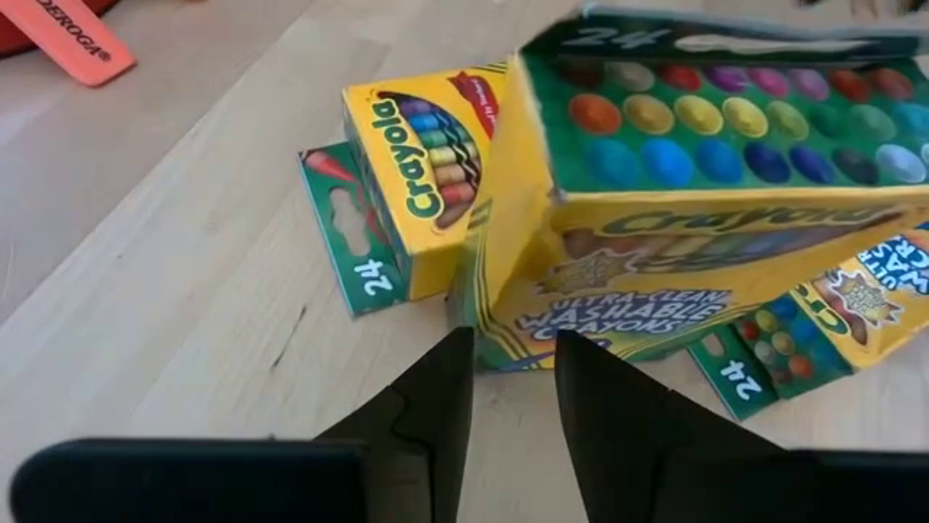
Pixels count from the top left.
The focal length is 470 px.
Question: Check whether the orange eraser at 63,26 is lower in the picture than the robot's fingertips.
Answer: no

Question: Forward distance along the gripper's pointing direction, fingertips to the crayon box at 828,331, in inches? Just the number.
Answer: 0.9

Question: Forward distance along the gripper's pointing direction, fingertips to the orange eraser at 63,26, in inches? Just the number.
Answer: 3.6

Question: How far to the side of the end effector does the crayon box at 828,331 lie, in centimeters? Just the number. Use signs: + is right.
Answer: +9.4

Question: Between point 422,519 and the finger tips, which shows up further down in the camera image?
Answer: point 422,519

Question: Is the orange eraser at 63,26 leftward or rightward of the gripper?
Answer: left

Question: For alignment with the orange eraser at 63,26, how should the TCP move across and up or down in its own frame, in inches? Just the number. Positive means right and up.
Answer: (-6.2, +3.1)

